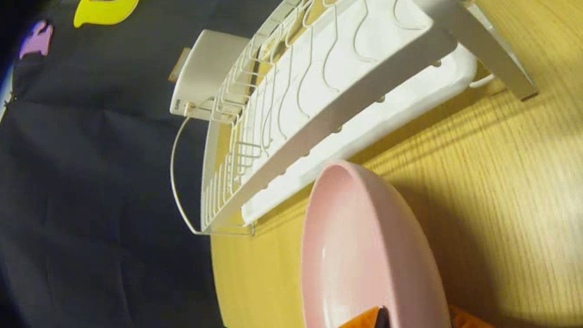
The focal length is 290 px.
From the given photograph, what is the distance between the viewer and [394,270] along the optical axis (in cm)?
8.3

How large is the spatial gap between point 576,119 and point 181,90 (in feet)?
1.96

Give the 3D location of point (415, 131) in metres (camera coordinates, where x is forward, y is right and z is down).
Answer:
(0.180, 0.081, -0.026)

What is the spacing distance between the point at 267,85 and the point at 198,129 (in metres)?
0.83

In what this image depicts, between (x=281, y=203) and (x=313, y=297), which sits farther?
(x=281, y=203)

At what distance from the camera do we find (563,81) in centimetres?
9.3

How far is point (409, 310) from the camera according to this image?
73 millimetres

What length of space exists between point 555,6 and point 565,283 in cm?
19.0

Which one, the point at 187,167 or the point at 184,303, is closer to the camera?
the point at 184,303

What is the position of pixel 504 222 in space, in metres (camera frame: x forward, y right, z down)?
(0.110, 0.103, 0.032)

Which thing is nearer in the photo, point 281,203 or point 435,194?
point 435,194

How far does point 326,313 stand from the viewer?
218mm

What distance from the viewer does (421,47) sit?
0.281ft

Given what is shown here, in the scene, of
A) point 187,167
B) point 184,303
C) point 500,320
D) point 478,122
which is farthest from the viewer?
point 187,167

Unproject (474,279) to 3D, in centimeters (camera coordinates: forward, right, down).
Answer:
(11.7, 9.2, 7.1)

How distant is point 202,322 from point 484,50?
1.15 m

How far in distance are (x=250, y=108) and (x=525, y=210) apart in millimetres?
478

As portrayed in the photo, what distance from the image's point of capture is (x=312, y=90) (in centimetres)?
33.0

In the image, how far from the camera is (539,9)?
0.11m

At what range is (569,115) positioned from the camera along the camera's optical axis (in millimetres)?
89

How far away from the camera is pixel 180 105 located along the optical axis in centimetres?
56.6

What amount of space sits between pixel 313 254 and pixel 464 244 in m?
0.14

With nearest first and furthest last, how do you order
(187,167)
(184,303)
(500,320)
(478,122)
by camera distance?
1. (500,320)
2. (478,122)
3. (184,303)
4. (187,167)
